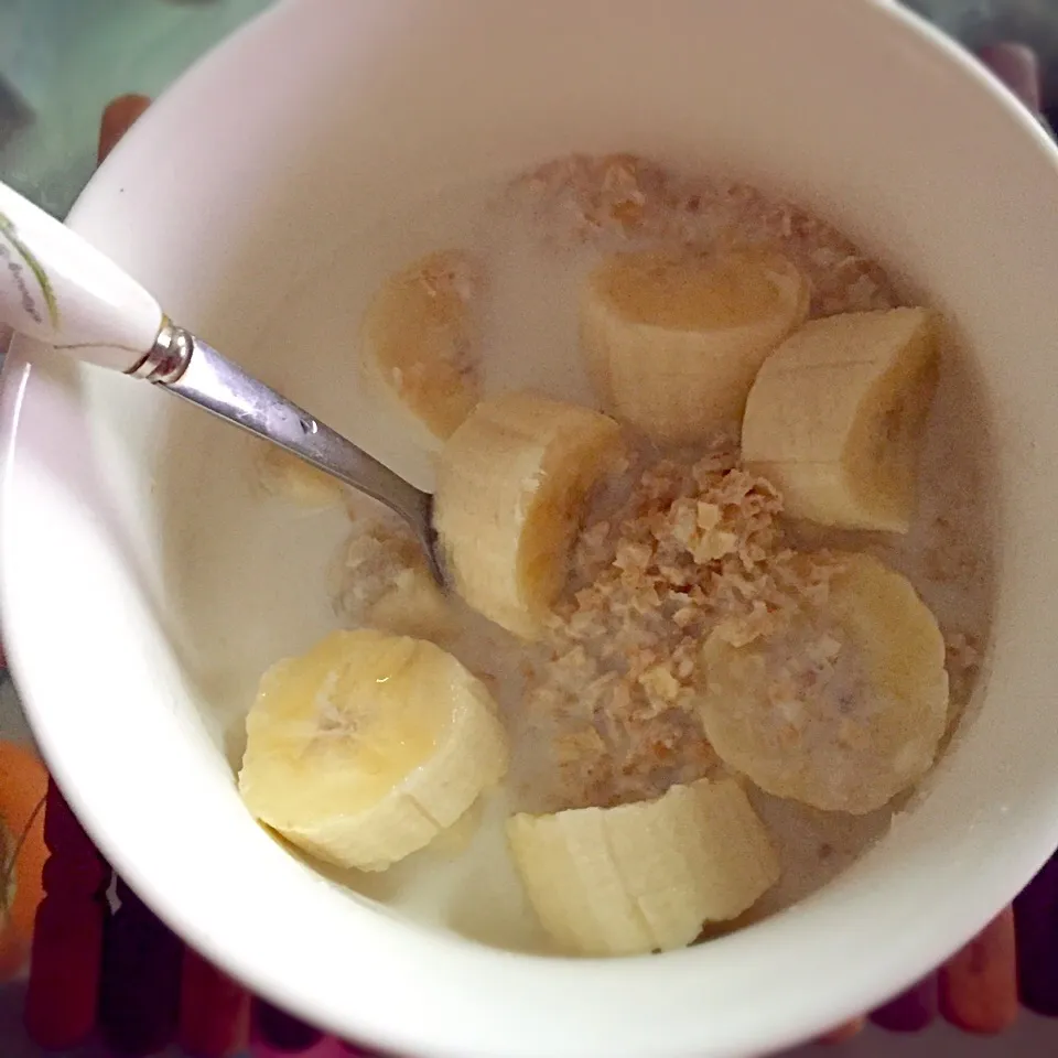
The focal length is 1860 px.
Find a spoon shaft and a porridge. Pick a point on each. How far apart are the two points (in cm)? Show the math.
Spoon shaft: pixel (279, 423), depth ≈ 22.8 cm
Porridge: pixel (636, 574), depth ≈ 23.9 cm
Difference across the image ≈ 4.8 cm
Depth difference = 23.9 - 22.8 = 1.1 cm
Straight-line distance = √(difference across the image² + depth difference²) = √(4.8² + 1.1²) = 4.9 cm
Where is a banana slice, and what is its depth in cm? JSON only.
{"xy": [644, 867], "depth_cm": 22.4}
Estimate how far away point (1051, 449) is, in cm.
22.4
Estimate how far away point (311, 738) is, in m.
0.232
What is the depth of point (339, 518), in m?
0.257
